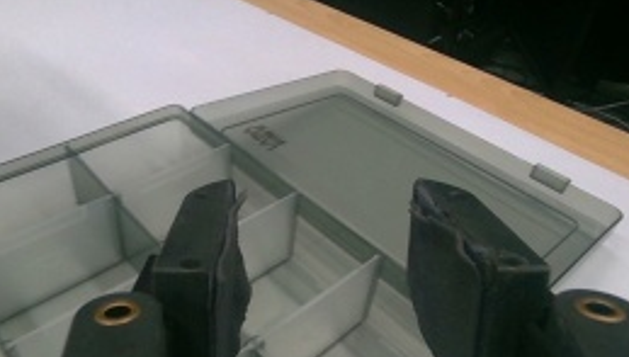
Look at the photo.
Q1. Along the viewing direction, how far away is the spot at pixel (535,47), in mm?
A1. The camera is 1749 mm from the spot at pixel (535,47).

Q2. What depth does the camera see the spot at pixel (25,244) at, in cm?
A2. Somewhere near 20.2 cm.

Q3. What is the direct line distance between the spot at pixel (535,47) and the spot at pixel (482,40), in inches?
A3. My estimate is 8.3 in.

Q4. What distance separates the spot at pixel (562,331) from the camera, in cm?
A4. It's about 6.5 cm away.

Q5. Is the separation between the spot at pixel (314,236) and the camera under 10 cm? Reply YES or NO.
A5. NO

